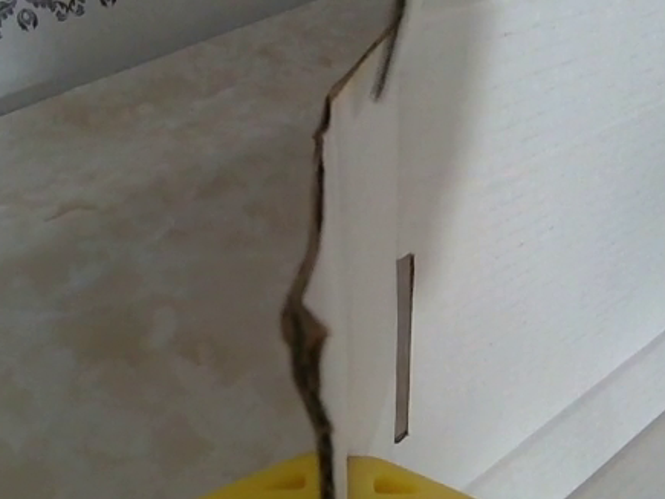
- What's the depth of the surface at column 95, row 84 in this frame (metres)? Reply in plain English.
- Approximately 0.439m.
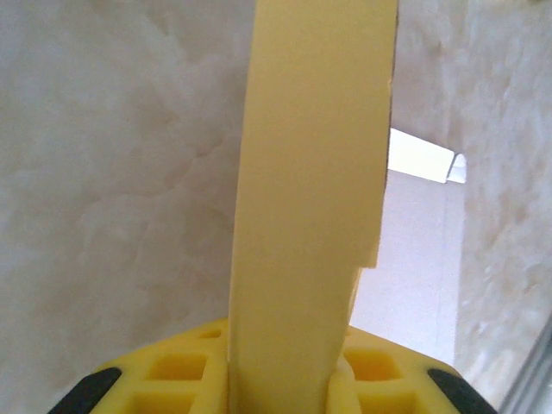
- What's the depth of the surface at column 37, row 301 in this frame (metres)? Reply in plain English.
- Approximately 0.148m.
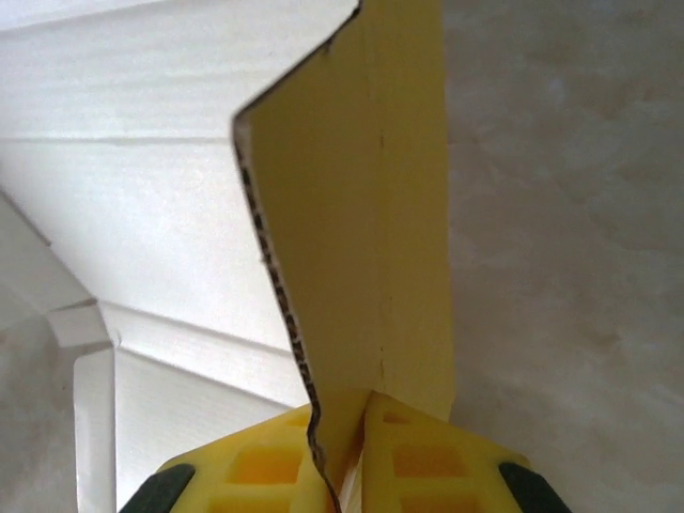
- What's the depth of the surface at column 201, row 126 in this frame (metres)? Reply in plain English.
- Approximately 0.134m.
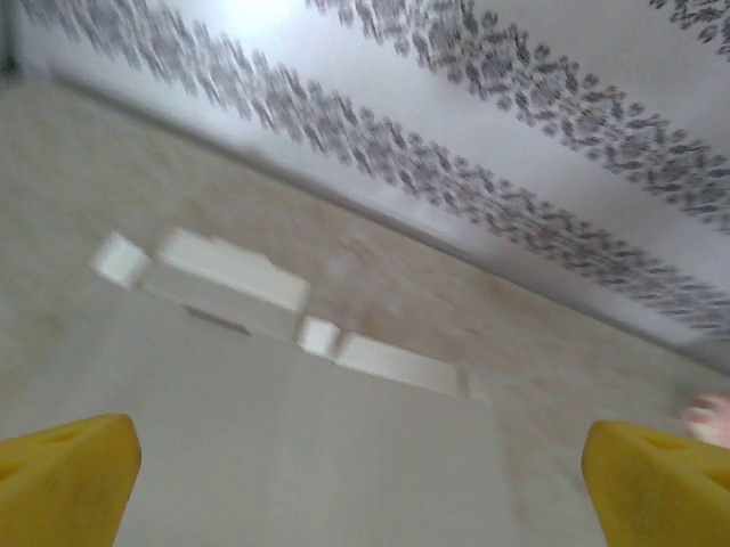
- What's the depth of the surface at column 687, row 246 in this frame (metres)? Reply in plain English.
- Approximately 0.555m.
